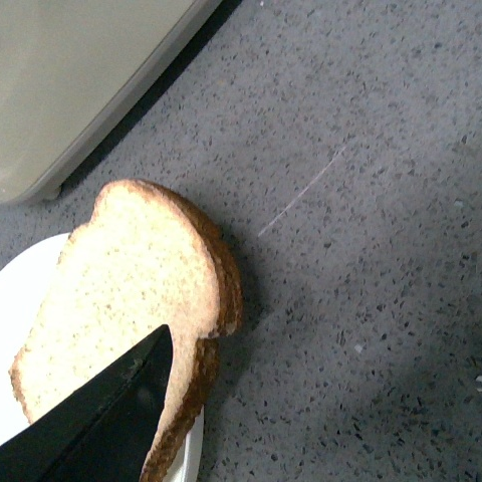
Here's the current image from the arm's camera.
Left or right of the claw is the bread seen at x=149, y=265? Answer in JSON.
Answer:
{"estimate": "left"}
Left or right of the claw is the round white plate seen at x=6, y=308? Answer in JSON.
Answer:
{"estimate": "left"}
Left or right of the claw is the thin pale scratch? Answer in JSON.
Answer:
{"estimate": "right"}
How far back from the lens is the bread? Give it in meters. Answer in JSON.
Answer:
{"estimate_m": 0.154}
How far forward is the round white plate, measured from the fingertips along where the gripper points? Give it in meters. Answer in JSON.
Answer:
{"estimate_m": 0.101}
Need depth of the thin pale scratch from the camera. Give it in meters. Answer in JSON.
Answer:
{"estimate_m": 0.171}
